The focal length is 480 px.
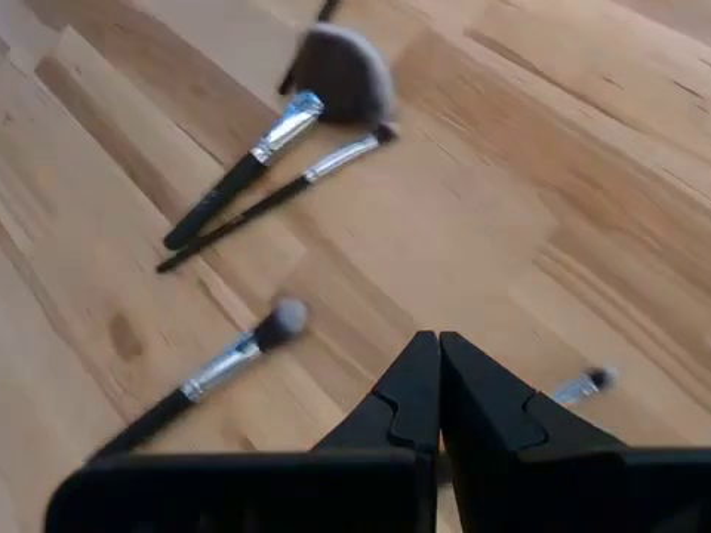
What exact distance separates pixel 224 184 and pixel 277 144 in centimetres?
3.6

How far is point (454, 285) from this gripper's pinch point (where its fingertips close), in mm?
106

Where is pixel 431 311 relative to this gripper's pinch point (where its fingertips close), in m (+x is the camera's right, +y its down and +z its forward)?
(0.014, 0.002, 0.105)

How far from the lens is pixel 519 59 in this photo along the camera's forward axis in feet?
0.719

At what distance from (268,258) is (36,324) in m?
0.169

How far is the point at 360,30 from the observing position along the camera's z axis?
0.260m

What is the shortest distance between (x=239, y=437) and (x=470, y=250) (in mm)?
143

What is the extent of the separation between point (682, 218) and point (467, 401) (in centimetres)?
15.6

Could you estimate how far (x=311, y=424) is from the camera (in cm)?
22.5

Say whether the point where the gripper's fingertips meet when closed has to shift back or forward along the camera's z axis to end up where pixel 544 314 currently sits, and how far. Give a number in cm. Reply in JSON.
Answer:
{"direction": "forward", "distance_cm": 8.4}

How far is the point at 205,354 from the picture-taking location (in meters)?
0.258

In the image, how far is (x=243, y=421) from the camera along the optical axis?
240mm

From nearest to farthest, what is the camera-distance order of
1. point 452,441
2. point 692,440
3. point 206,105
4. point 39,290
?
point 452,441, point 692,440, point 206,105, point 39,290

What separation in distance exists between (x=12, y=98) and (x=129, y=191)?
0.155 m

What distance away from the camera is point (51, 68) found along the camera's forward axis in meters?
0.363

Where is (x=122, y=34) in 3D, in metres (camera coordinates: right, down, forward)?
(-0.158, -0.158, 0.340)

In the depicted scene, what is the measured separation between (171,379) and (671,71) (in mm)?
280

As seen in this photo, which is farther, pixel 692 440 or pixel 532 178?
pixel 532 178

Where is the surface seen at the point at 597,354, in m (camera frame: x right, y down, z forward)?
(0.096, 0.035, 0.181)

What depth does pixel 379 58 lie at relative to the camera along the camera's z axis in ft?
0.812

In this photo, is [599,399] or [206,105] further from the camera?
[206,105]

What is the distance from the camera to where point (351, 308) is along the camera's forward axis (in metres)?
0.229

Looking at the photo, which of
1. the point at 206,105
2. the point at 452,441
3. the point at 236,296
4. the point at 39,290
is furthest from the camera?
the point at 39,290

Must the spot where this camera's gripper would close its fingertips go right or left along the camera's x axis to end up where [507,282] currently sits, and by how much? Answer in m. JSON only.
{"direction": "right", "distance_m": 0.045}

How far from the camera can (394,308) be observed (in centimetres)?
22.0

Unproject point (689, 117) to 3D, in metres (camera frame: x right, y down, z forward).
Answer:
(0.137, -0.061, 0.184)

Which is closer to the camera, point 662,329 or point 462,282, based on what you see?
point 662,329
